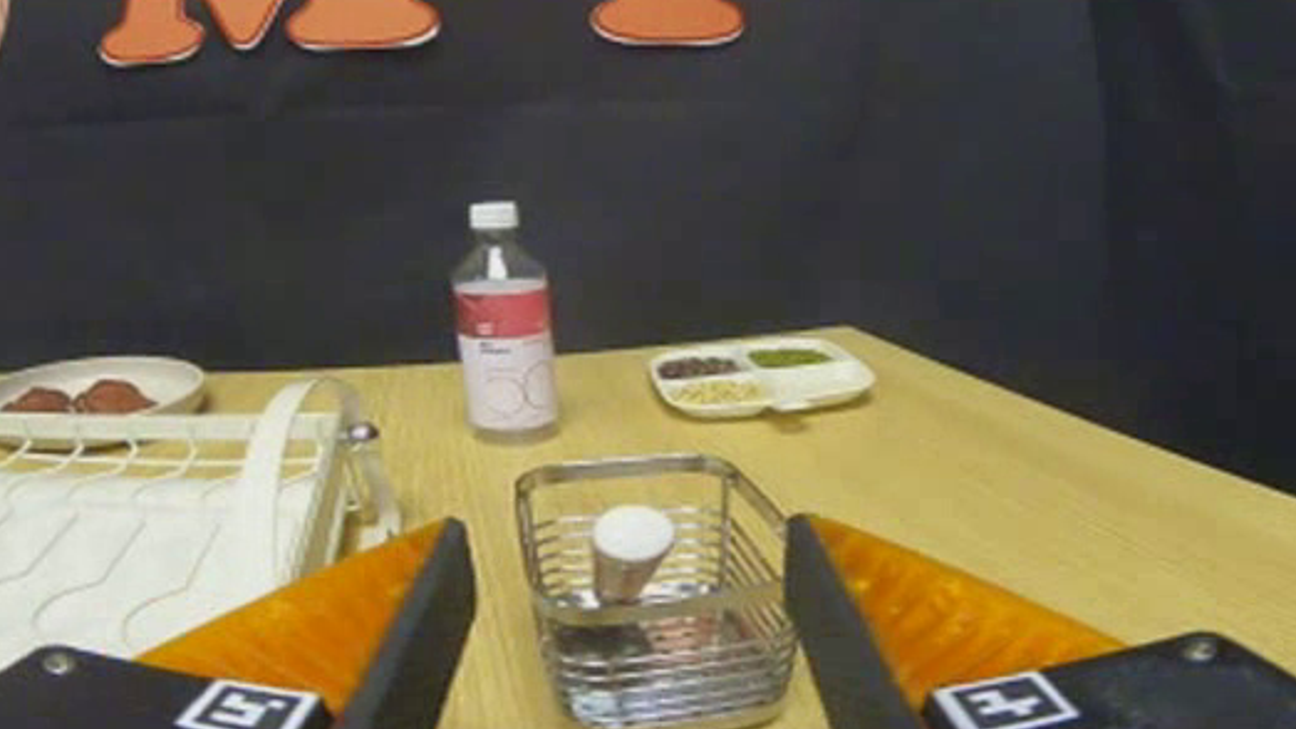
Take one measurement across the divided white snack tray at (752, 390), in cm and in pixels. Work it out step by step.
Actual span ≈ 16.2 cm
Opposite edges: (653, 384), (866, 367)
Apparent span = √((866 − 653)² + (384 − 367)²) = 214 px
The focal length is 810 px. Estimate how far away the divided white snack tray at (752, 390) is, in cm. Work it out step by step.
Depth = focal length × actual span / apparent span = 810 × 16.2 / 214 = 61.3 cm
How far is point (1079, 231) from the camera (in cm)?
86.8
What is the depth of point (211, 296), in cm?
71.9
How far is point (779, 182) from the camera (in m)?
0.809
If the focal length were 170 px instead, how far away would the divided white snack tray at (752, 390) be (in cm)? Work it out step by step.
Depth = focal length × actual span / apparent span = 170 × 16.2 / 214 = 12.9 cm
